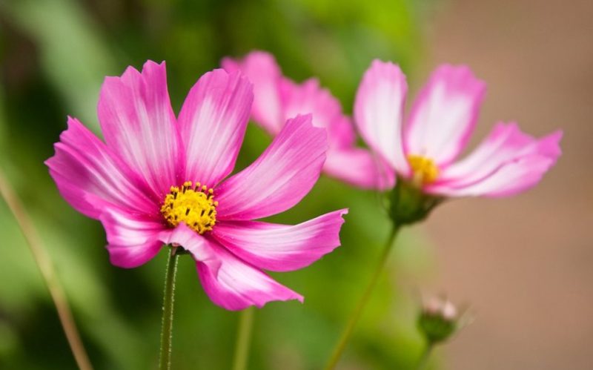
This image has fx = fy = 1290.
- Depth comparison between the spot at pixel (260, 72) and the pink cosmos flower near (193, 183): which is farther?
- the spot at pixel (260, 72)
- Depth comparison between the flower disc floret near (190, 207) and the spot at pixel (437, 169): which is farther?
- the spot at pixel (437, 169)
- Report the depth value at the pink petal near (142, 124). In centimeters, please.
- 29.6 cm
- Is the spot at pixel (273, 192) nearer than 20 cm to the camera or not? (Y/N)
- N
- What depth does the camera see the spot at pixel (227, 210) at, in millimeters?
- 311 mm
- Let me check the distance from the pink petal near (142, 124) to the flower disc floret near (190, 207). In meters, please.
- 0.023 m
